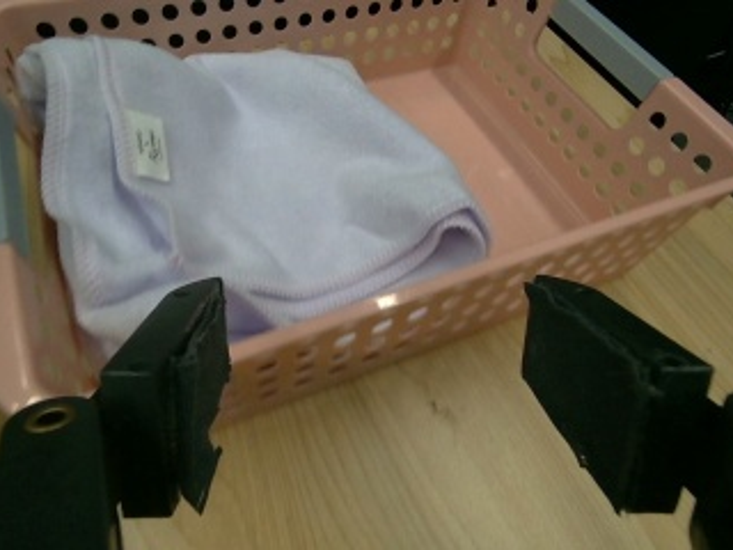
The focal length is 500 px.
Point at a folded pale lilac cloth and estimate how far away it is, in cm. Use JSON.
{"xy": [285, 173], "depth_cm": 24.7}
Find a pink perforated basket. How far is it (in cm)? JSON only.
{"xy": [718, 156], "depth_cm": 21.5}
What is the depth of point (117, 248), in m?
0.179
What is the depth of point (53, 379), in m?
0.151
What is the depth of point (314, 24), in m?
0.295
